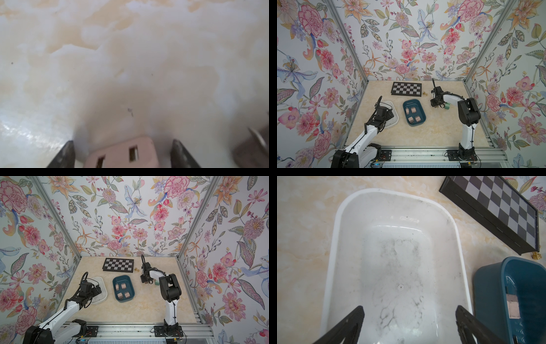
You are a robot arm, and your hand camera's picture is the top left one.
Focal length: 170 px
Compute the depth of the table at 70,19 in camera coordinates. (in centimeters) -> The table at 70,19 is at a depth of 8.2 centimeters.
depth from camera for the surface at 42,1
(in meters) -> The depth of the surface at 42,1 is 0.079 meters.
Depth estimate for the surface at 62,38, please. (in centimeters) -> The surface at 62,38 has a depth from the camera of 8.4 centimeters.
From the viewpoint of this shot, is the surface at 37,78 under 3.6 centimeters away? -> Nope.
